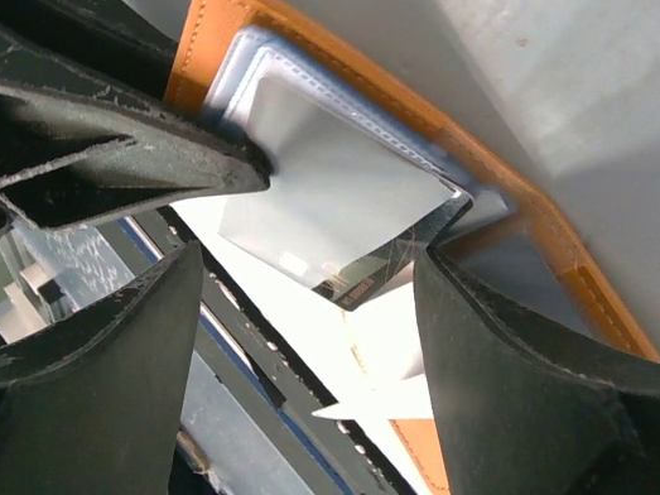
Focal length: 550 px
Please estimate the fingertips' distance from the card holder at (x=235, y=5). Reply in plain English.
The card holder at (x=235, y=5) lies roughly 2.7 inches from the fingertips.
